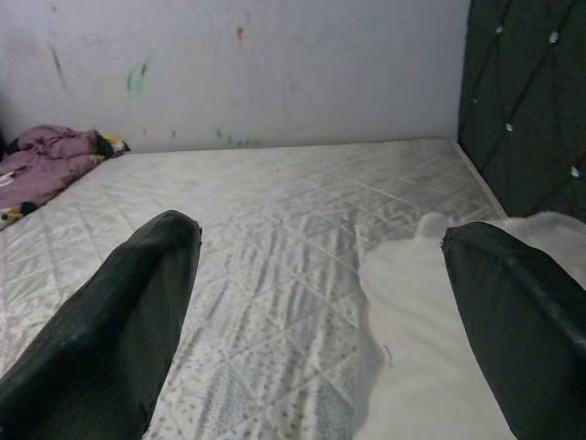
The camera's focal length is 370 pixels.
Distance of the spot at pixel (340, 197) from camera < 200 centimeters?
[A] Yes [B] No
[A] Yes
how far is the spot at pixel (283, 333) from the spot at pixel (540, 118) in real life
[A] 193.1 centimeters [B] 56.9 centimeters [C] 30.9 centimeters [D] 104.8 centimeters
[B] 56.9 centimeters
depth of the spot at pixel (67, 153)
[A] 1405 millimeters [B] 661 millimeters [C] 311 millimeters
[A] 1405 millimeters
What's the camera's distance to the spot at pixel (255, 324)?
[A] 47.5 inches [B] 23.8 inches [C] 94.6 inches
[B] 23.8 inches
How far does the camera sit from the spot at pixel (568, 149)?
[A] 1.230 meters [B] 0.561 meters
[B] 0.561 meters
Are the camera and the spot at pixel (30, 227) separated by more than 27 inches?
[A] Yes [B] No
[A] Yes
